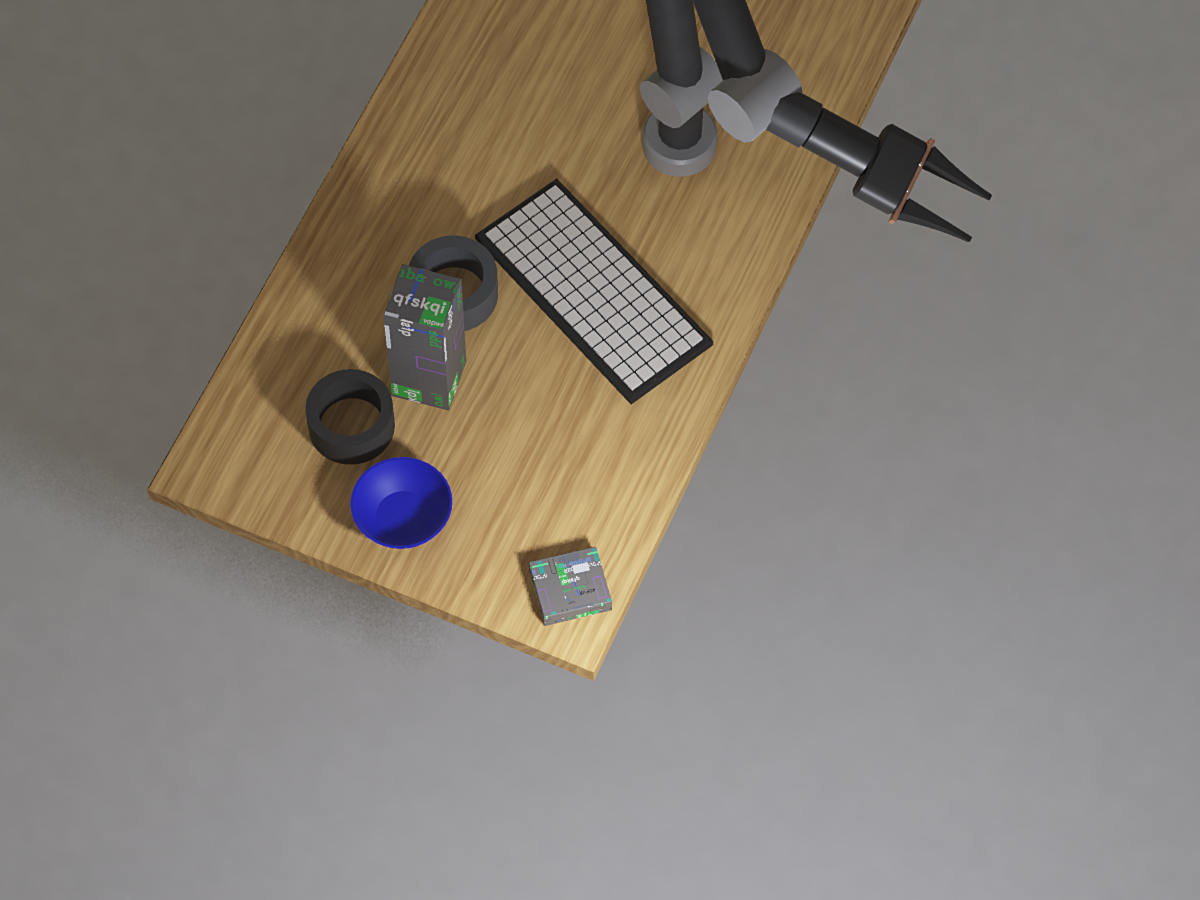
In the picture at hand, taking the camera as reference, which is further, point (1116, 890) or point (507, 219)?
point (1116, 890)

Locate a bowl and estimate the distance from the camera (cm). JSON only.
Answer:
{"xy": [401, 502], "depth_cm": 375.3}

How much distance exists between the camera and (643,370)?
12.541 ft

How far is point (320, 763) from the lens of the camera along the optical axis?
433.7 cm

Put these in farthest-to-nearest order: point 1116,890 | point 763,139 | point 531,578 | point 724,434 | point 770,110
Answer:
point 724,434 > point 1116,890 > point 763,139 > point 531,578 > point 770,110

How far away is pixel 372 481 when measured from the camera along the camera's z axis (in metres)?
3.74

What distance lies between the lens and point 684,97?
3833mm

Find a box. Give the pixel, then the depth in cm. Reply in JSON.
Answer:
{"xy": [570, 586], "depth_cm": 367.9}

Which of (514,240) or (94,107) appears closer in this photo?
(514,240)

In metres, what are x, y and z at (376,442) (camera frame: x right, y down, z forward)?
(-0.264, -0.009, 3.755)

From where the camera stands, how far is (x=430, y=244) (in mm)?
3866

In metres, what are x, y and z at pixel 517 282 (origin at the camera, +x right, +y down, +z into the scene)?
(-0.101, -0.205, 3.891)

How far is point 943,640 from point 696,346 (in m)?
0.79

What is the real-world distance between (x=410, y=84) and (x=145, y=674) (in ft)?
3.08

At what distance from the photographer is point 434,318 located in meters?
3.65

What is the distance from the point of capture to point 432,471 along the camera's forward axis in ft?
12.27

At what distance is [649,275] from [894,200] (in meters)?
0.47

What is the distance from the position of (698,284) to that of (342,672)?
86.1cm

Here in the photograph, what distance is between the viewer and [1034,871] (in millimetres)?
4272
